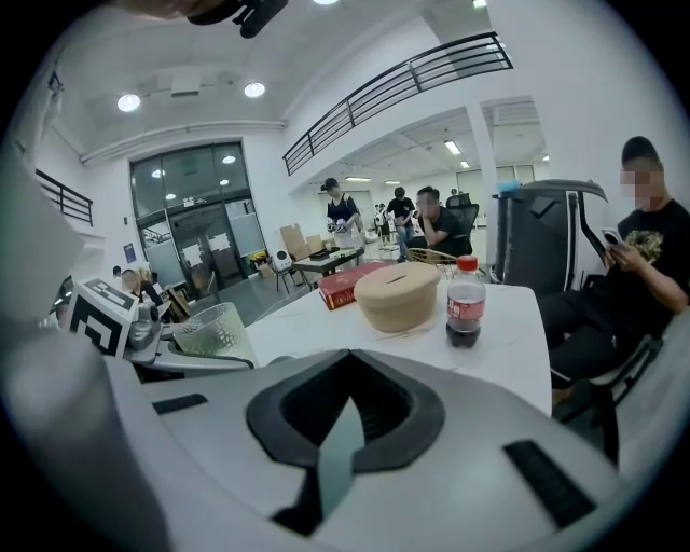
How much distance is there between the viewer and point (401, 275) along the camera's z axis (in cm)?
38.4

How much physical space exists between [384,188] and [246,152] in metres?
4.951

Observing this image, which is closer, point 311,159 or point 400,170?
point 311,159

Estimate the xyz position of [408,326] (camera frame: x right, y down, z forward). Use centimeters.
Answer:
(12.4, 10.9, 32.6)

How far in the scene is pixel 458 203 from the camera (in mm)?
1653

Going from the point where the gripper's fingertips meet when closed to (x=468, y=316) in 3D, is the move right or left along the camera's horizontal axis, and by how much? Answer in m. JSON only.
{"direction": "right", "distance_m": 0.188}

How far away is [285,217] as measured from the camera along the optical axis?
196.64 inches

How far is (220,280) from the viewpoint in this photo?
13.432 ft

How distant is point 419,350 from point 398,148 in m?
4.353

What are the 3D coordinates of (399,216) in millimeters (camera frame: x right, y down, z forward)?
(1017, -1192, 3136)

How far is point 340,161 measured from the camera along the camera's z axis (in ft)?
10.881

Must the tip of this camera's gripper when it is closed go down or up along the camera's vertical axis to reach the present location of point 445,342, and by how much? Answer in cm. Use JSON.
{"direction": "down", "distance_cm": 7.3}

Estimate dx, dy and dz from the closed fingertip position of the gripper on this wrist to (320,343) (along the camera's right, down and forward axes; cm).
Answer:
(-5.8, 10.3, 24.6)

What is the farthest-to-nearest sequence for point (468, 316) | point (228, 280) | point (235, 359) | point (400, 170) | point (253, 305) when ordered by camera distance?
point (400, 170) → point (228, 280) → point (253, 305) → point (468, 316) → point (235, 359)

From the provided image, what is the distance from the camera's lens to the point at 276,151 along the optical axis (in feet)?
14.468

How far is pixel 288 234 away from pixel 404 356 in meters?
5.312

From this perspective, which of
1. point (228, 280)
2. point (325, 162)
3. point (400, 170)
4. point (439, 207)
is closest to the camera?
point (439, 207)

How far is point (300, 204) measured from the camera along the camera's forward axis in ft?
17.393

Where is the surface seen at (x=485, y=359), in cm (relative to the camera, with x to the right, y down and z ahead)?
(22.2, 13.9, 20.3)

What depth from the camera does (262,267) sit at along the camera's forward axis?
4342 millimetres

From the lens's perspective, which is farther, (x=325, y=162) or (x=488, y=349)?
(x=325, y=162)

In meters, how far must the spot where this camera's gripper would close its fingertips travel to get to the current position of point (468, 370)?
0.234

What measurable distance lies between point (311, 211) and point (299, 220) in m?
0.596

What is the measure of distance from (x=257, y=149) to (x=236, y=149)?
2.312 ft

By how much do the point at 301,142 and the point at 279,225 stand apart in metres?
2.640

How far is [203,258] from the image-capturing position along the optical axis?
372.1 cm

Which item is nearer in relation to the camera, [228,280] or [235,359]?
[235,359]
